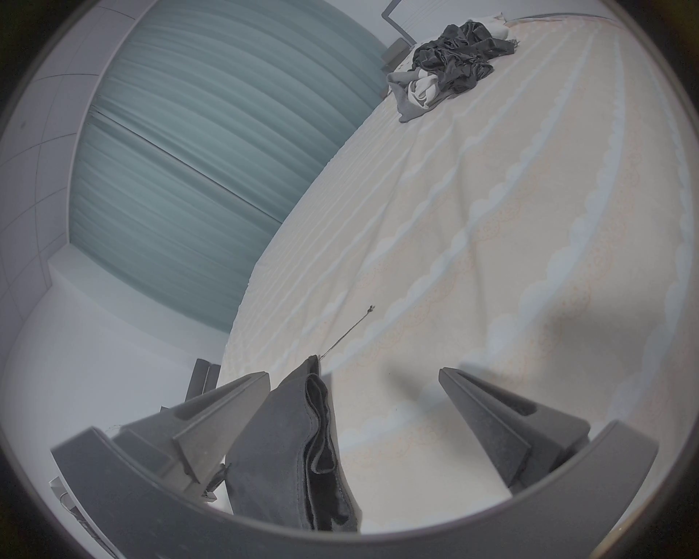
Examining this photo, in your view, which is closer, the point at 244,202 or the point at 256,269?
the point at 256,269

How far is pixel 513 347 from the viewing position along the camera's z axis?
79 mm

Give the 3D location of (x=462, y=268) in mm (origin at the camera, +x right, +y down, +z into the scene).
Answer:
(84, -9, 127)

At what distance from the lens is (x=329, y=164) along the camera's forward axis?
100.9cm

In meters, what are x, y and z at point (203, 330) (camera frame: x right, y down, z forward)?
(-1.780, 0.621, 1.921)

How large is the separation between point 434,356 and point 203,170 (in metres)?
1.817

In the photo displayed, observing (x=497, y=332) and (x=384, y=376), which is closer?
(x=497, y=332)

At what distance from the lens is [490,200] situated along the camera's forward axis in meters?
0.127

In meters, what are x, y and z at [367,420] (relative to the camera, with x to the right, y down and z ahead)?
(0.015, 0.109, 0.125)

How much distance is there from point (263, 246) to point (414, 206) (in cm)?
168.4

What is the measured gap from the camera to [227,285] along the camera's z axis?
1.781m

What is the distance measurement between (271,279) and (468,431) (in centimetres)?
64.8

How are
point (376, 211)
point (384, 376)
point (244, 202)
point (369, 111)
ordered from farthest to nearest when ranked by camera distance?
point (244, 202) → point (369, 111) → point (376, 211) → point (384, 376)

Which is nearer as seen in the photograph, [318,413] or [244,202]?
[318,413]

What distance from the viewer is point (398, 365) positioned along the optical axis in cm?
13.2

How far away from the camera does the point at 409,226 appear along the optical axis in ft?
0.636

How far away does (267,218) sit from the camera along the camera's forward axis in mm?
1493

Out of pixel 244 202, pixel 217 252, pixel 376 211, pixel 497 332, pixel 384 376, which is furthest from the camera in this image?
pixel 217 252

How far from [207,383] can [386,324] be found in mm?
2386

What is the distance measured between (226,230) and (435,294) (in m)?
1.812

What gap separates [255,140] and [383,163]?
4.408 feet

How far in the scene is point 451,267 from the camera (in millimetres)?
134

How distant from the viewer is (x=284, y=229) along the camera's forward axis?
3.288 ft
